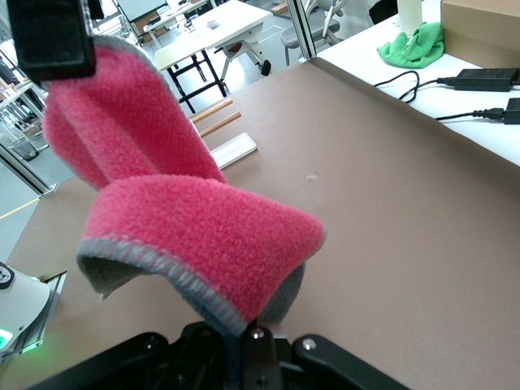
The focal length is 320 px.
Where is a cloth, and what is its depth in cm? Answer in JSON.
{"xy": [196, 231], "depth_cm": 10.9}
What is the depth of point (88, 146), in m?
0.127
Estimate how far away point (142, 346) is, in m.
0.107
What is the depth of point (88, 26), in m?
0.136
